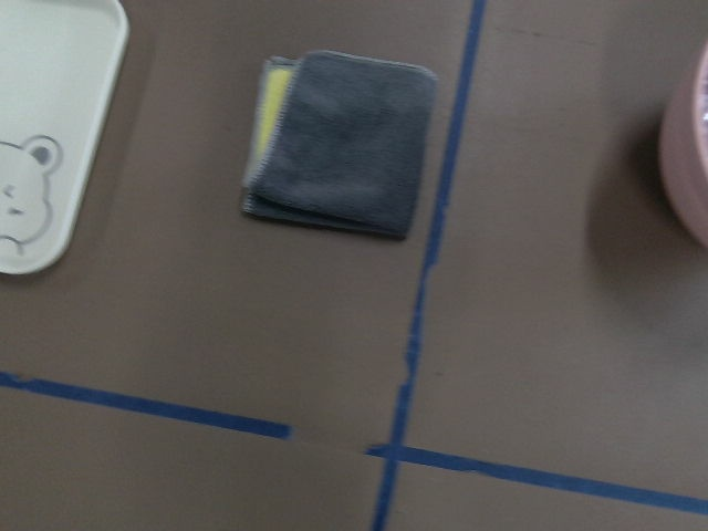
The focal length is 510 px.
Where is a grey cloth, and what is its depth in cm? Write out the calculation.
Pixel: (337, 143)
Opposite edges: (324, 228), (354, 55)
Size in pixels = √((354 - 324)² + (228 - 55)²) = 176 px
Physical size ≈ 13.3 cm
Distance = focal length × physical size / size in pixels = 510 × 13.3 / 176 = 38.5 cm
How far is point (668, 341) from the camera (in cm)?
36.1
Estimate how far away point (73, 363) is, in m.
0.357
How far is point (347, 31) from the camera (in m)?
0.396
